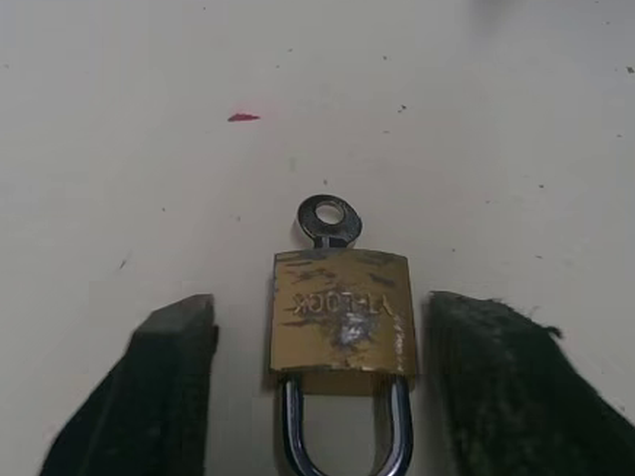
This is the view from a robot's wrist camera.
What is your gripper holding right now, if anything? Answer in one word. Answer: Nothing
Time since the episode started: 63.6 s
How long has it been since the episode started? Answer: It has been 63.6 seconds since the episode started.
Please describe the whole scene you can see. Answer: A worn, brass-coloured padlock with a key in it lies on a whitish surface, its silver shackle pointing towards the bottom of the view. Two dark gripper fingers are on either side of it. The surface has some small dark specks and a little red mark.
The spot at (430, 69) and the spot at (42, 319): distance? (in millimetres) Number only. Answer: 108
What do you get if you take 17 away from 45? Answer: It's 28.
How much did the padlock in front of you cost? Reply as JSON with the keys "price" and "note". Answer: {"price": null, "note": "The photo doesn't show what the padlock cost, so I can't tell."}
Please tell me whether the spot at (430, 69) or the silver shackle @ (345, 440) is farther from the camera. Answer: spot at (430, 69)
